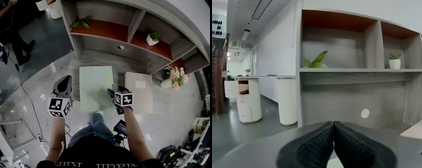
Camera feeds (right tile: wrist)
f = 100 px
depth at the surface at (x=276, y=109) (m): 2.191
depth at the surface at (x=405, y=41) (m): 0.428
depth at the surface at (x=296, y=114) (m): 1.538
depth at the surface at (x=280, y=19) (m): 2.202
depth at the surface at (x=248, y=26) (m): 2.982
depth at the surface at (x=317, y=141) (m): 0.083
